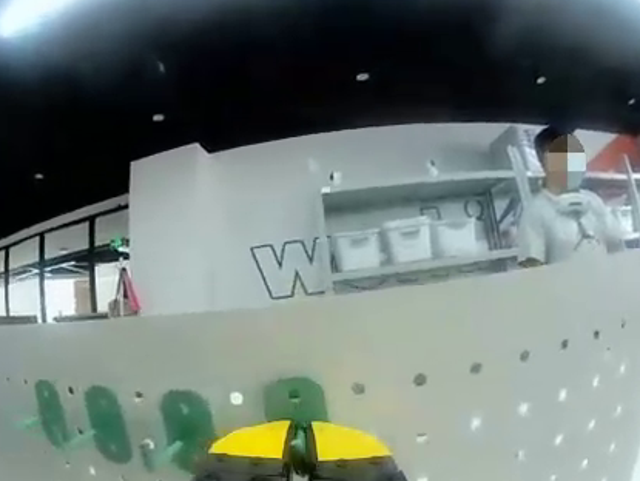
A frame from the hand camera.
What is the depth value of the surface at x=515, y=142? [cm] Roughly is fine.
Roughly 228 cm.
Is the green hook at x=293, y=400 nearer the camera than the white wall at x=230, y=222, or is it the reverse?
Closer: the green hook
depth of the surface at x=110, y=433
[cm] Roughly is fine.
12 cm or so.
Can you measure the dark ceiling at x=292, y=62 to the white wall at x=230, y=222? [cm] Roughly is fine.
Close to 145 cm.
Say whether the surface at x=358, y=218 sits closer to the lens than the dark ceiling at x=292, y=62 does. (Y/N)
N
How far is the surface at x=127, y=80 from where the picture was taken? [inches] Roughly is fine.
Estimated at 73 in.
